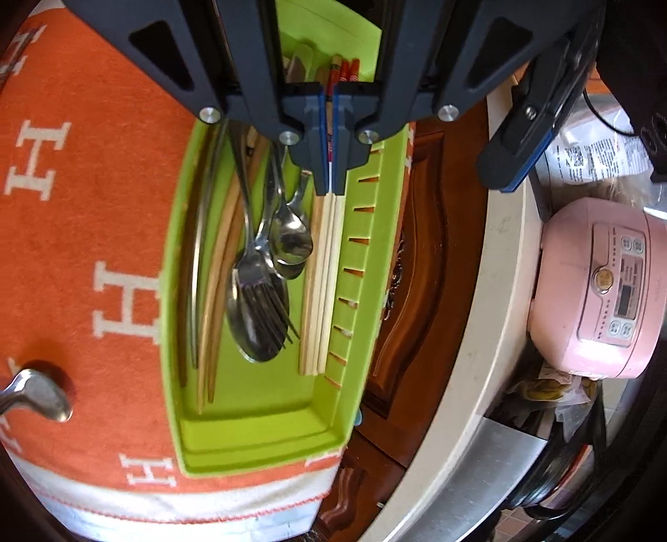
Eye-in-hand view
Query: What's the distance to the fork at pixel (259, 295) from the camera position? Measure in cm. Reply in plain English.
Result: It's 13.5 centimeters away.
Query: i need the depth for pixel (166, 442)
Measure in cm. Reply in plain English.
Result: It's 11.7 centimeters away.
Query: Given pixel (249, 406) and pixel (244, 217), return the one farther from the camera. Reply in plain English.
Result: Pixel (249, 406) lies farther out.
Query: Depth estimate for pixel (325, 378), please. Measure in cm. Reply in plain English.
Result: It's roughly 17.2 centimeters from the lens.
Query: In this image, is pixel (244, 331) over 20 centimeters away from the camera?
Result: No
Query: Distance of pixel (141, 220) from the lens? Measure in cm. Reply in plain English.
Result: It's roughly 10.7 centimeters from the lens.
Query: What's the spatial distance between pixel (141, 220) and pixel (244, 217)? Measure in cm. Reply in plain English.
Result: Straight line: 5.9 centimeters.
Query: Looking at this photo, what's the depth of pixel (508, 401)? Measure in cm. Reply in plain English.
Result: Maybe 24.3 centimeters.
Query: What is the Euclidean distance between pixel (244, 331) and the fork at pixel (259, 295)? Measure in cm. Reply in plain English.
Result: Straight line: 2.2 centimeters.
